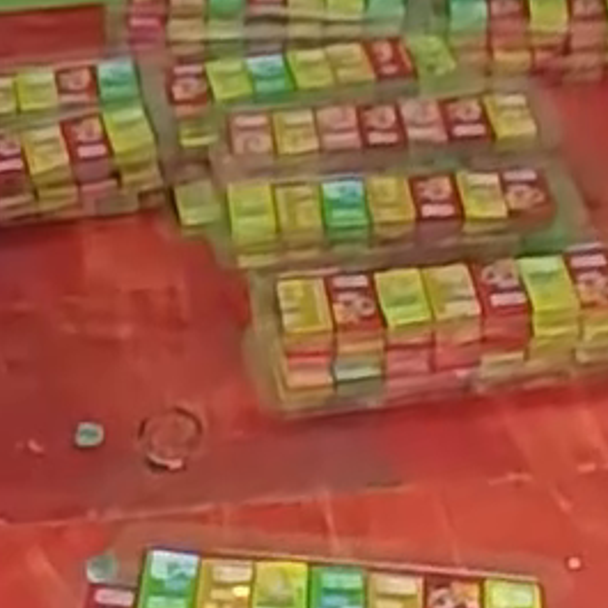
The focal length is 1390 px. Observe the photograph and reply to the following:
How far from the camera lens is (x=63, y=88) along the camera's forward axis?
23.72 inches

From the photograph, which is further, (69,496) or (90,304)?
(90,304)

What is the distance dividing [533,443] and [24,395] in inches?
7.26

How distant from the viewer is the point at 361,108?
1.868ft

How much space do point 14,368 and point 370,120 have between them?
17.3 centimetres

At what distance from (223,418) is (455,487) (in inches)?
3.38

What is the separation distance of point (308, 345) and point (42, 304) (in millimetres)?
118

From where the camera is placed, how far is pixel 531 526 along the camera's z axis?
1.506 feet

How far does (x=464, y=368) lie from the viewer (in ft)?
1.633

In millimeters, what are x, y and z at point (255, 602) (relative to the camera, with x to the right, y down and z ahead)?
(-15, 90, 420)

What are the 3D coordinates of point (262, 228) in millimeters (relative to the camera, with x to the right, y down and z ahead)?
(-16, -28, 525)

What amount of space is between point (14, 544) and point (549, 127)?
272 mm

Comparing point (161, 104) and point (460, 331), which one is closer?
point (460, 331)

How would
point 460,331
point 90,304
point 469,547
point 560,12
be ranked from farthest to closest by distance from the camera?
point 560,12, point 90,304, point 460,331, point 469,547

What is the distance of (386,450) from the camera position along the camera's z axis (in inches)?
19.18

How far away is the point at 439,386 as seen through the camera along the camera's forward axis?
499 millimetres

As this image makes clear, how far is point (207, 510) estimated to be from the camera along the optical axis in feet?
1.531

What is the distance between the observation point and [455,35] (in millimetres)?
635

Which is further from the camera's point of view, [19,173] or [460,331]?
[19,173]

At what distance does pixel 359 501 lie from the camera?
18.54 inches

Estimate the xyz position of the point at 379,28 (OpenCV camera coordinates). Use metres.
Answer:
(0.033, -0.121, 0.623)

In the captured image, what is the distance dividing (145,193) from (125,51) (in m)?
0.086

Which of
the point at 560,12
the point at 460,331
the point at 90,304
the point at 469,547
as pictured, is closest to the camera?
the point at 469,547
